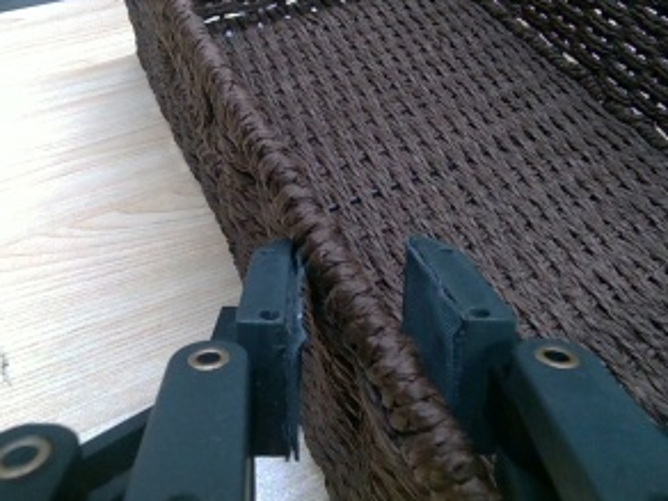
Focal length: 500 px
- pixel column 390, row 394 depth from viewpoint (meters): 0.077
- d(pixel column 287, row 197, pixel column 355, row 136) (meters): 0.180
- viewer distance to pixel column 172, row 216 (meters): 0.247
